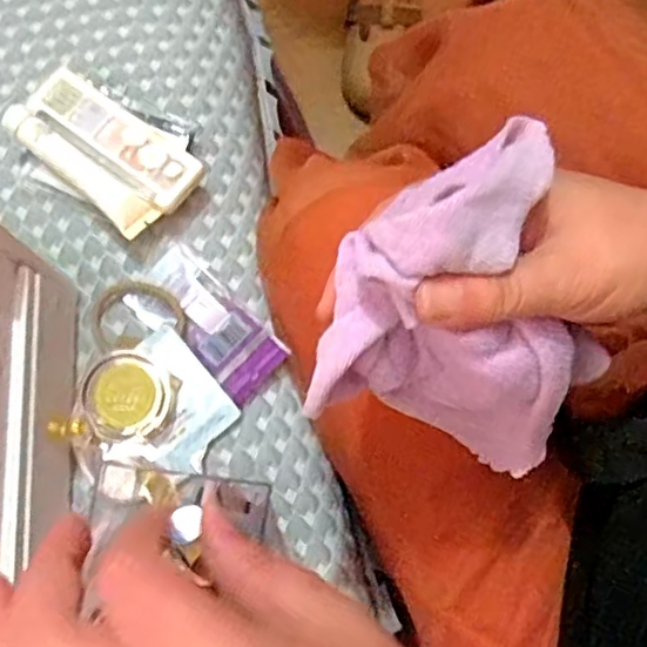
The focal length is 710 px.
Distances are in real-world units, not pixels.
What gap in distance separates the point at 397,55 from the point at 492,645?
49.3 cm

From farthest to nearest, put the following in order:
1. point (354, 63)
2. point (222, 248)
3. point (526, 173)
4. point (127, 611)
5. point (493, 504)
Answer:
point (354, 63)
point (222, 248)
point (493, 504)
point (526, 173)
point (127, 611)

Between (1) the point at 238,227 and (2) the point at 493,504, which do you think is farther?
(1) the point at 238,227

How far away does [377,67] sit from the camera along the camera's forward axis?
682 millimetres

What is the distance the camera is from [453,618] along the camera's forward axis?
386mm

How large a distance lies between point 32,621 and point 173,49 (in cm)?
37.7

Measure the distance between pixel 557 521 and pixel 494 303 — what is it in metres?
0.179

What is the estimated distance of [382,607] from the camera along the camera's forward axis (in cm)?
46.9

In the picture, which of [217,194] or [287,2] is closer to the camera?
[217,194]

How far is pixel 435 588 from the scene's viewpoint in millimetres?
390

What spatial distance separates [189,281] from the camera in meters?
0.423

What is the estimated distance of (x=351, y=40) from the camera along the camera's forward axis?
982mm

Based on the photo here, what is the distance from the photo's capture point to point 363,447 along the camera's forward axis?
1.288 feet

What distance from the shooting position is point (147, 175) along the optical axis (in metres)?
0.422

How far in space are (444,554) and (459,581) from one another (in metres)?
0.016

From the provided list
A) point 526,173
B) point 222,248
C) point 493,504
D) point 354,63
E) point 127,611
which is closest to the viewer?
point 127,611

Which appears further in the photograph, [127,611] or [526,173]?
[526,173]

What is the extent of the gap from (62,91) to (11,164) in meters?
0.059

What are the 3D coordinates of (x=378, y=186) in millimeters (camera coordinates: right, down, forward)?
(32, -79, 408)

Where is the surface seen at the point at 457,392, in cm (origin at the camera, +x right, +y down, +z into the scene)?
(5.4, 2.8, 28.6)

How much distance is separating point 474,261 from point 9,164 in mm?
342

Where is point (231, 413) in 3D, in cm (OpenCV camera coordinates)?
(-5.2, 5.1, 40.4)

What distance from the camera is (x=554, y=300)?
245mm
